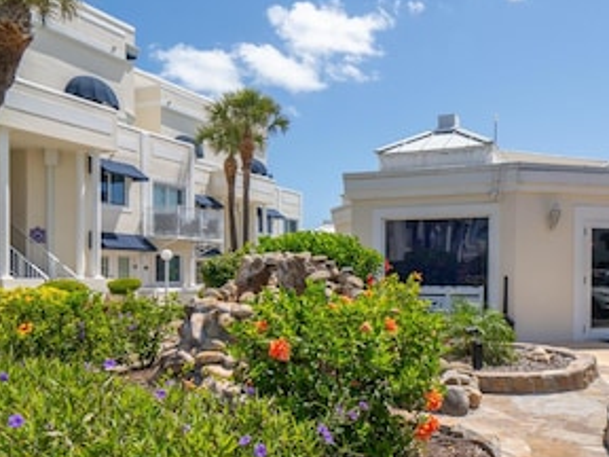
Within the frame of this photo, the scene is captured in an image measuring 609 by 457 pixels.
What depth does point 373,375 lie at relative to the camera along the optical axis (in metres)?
3.47

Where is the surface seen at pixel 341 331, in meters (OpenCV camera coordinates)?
(0.24, 0.63, 3.64)

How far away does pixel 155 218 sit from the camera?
89.7ft

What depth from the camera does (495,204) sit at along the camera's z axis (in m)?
10.9

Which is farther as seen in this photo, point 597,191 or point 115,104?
point 115,104

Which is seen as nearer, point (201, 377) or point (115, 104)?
point (201, 377)

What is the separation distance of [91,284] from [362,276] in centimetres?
1524

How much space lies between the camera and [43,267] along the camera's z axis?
22.1m

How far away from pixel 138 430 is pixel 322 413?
1.12 meters

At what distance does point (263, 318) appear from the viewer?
3909 millimetres

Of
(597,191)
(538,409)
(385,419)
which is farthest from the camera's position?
(597,191)

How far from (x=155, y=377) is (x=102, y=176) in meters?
19.6

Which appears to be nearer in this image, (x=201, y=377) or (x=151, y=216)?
(x=201, y=377)

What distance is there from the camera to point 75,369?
4377 mm

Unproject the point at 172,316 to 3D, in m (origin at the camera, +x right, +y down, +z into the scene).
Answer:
(-1.68, 1.20, 8.35)

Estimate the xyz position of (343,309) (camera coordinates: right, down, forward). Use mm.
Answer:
(263, 524, 3818)

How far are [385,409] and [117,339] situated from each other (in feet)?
16.1

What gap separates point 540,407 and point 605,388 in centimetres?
132

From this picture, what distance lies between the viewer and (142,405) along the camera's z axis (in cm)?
318

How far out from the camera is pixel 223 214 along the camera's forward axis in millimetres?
30998

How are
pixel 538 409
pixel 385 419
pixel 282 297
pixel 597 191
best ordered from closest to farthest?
pixel 385 419, pixel 282 297, pixel 538 409, pixel 597 191

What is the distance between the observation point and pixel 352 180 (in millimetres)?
12152

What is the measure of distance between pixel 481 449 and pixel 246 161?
23318mm
